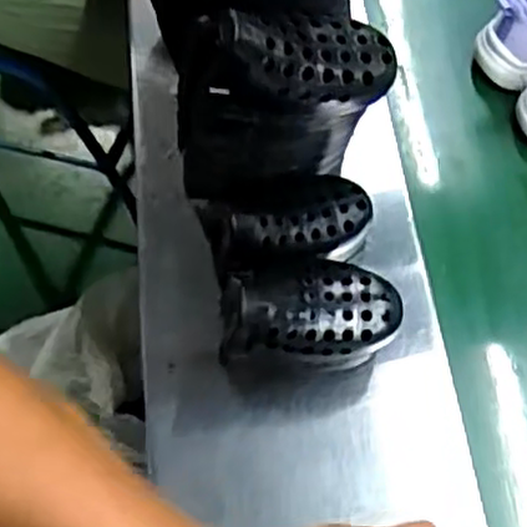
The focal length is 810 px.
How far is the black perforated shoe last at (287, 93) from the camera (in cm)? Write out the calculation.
Endpoints: (178, 80), (394, 80)
True span ≈ 16.1 cm
Apparent span = 394 − 178 = 216 px
Depth = focal length × true span / apparent span = 810 × 16.1 / 216 = 60.4 cm
